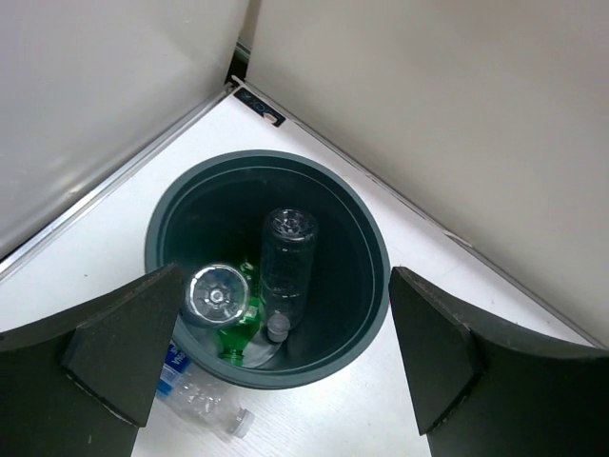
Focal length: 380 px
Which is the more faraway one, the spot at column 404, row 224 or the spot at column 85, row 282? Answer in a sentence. The spot at column 404, row 224 is deeper.
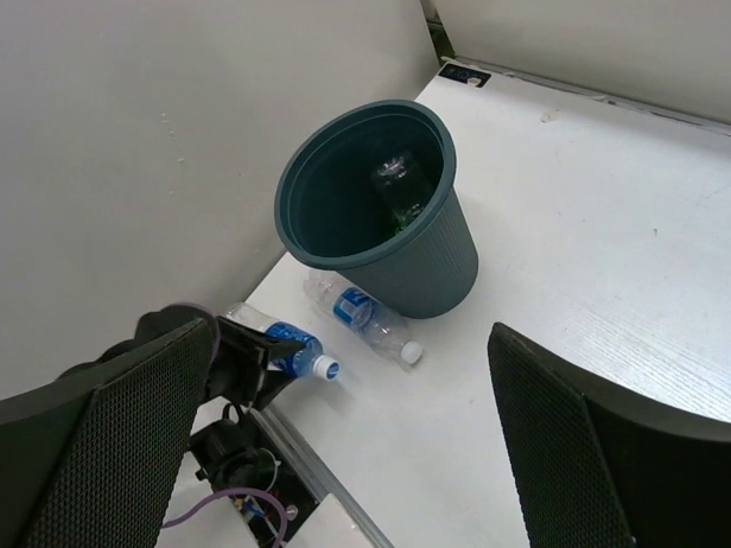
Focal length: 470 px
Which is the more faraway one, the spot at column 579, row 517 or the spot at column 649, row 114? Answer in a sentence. The spot at column 649, row 114 is deeper.
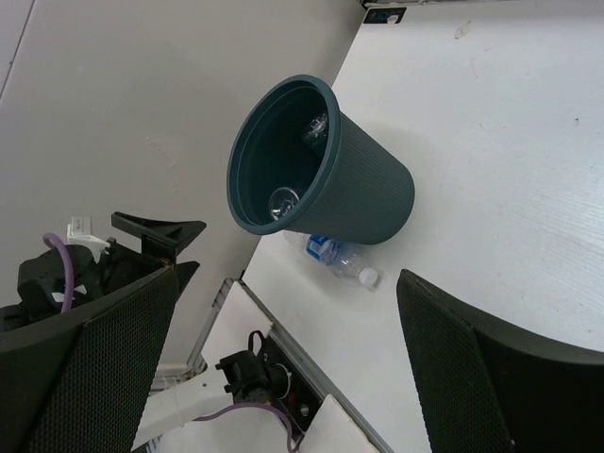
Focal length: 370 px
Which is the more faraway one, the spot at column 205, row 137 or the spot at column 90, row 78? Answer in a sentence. The spot at column 205, row 137 is deeper.
